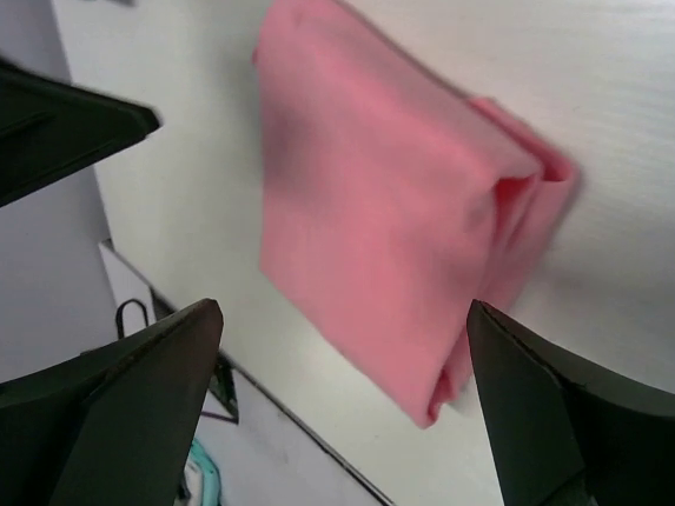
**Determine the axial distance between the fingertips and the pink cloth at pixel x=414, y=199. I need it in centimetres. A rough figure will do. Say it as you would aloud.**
Nine centimetres.

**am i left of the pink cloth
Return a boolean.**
True

